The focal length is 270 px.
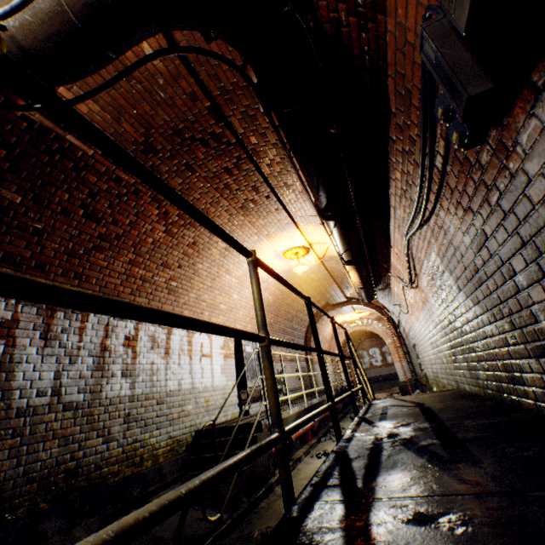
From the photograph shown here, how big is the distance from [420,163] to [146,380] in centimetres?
479

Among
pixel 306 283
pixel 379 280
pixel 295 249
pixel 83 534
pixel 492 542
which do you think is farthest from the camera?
pixel 306 283

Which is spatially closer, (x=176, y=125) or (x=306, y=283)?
(x=176, y=125)

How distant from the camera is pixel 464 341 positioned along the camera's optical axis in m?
3.07

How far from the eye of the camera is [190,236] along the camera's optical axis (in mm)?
5324

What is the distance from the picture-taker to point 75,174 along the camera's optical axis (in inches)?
136

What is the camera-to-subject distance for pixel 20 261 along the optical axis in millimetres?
3217

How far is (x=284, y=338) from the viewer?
11008 mm

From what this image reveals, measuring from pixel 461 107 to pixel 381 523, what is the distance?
163 centimetres

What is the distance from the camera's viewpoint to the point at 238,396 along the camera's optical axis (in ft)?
22.5

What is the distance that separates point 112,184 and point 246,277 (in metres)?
4.18

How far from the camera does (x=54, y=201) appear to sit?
3.42 metres

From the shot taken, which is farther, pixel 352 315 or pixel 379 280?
pixel 352 315

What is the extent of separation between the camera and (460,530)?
0.79 metres

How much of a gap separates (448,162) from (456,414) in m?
2.08

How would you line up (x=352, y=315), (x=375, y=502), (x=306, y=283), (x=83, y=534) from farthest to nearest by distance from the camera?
(x=352, y=315) → (x=306, y=283) → (x=83, y=534) → (x=375, y=502)

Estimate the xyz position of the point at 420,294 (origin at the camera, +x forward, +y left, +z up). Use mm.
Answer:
(4629, -2510, -369)

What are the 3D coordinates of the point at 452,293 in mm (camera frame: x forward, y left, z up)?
(2887, -1908, -221)

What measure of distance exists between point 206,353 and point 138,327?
1952 millimetres

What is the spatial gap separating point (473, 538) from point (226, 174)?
4533mm

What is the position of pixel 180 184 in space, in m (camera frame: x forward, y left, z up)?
(4.46, 1.50, 1.44)

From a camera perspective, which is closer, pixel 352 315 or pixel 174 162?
pixel 174 162

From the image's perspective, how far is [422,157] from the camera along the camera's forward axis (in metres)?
2.11
